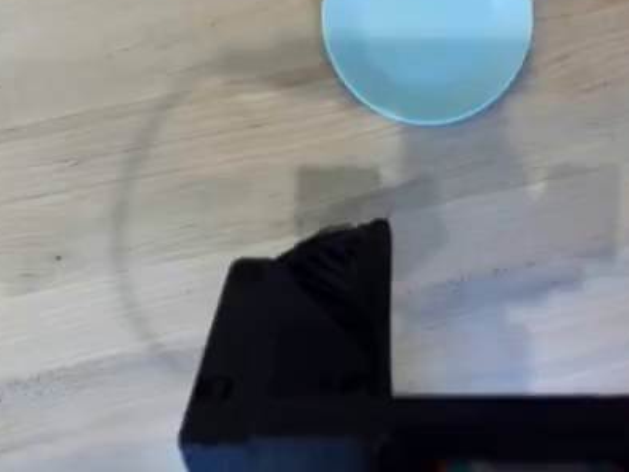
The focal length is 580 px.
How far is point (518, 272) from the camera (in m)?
0.345
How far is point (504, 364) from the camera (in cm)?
35.2
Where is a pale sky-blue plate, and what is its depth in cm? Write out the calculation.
Pixel: (428, 15)
Edge pixels: (320, 15), (532, 15)
Size in pixels = 532 - 320 = 212 px
Real size ≈ 11.5 cm
Distance = focal length * real size / size in pixels = 580 * 11.5 / 212 = 31.5 cm
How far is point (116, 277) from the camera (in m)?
0.330
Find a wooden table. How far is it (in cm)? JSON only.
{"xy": [29, 91], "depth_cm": 31.3}
